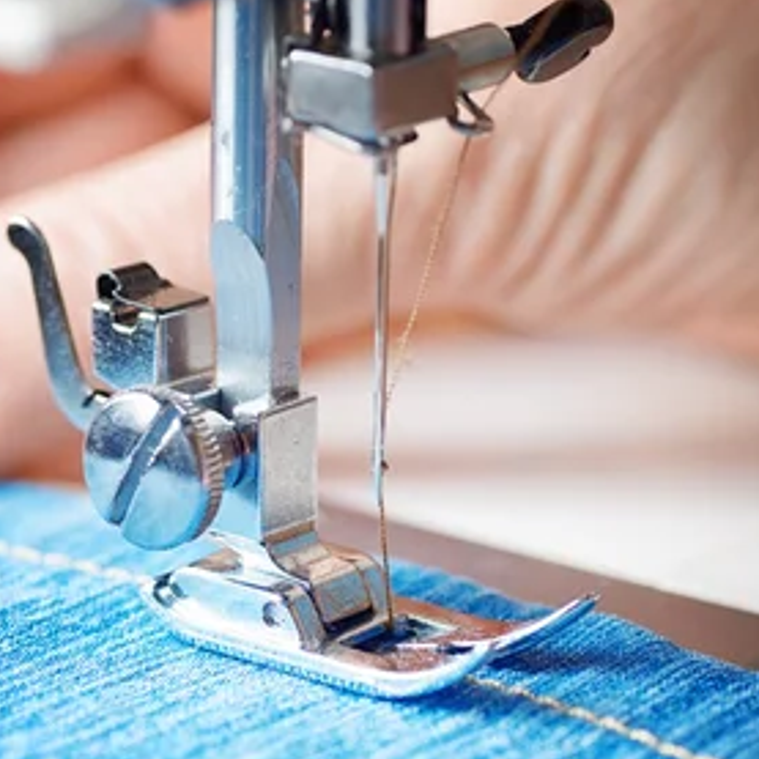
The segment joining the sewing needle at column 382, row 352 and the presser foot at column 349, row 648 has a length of 2.2 cm.
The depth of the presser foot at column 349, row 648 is 25.4 cm.
